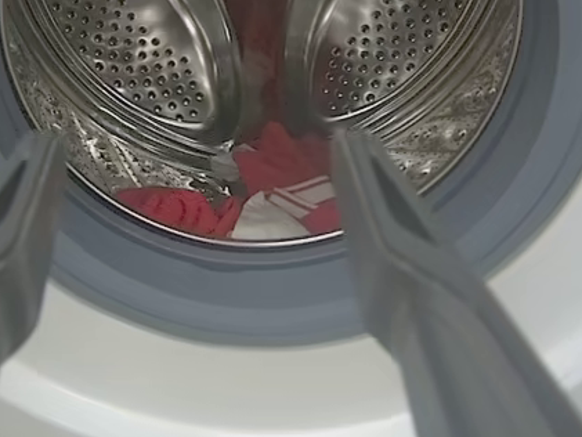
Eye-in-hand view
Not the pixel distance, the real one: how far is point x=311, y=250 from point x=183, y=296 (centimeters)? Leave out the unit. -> 10.2
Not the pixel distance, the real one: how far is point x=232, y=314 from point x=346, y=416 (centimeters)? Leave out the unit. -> 10.6
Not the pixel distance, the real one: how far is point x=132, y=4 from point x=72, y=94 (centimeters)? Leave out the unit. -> 12.1
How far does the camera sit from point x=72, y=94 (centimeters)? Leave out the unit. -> 72.8
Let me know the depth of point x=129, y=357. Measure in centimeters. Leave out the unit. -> 43.5
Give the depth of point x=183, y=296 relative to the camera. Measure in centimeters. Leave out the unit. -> 41.5
